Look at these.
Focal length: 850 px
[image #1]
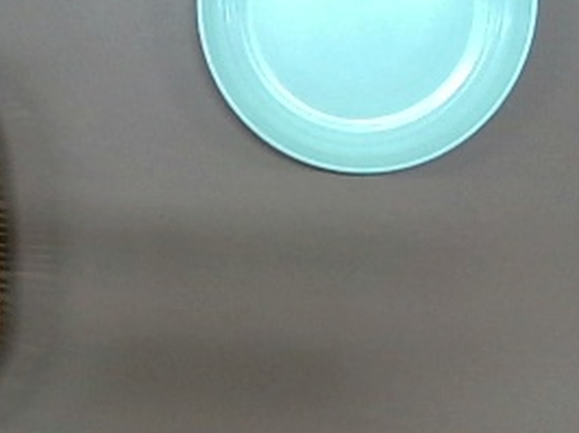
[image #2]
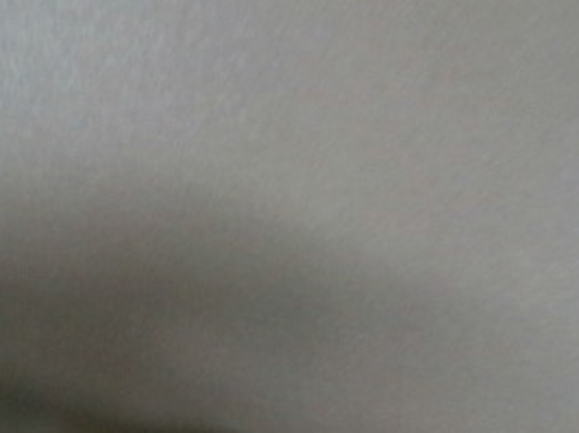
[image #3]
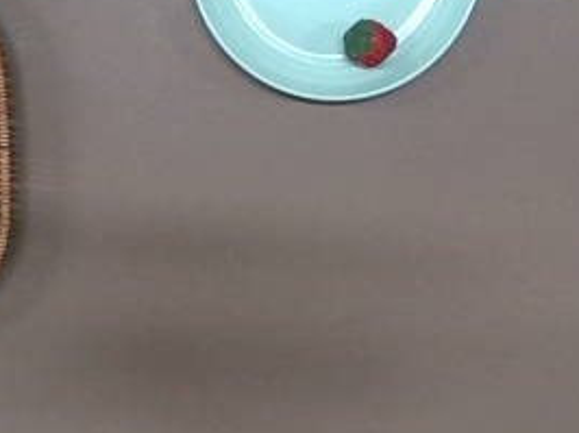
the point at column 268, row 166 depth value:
0.615 m
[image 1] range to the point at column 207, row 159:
0.527 m
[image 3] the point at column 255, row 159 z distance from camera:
0.614 m
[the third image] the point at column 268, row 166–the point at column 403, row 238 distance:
0.113 m
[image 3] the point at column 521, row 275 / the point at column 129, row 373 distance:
0.307 m
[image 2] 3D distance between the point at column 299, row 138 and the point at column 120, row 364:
0.055 m
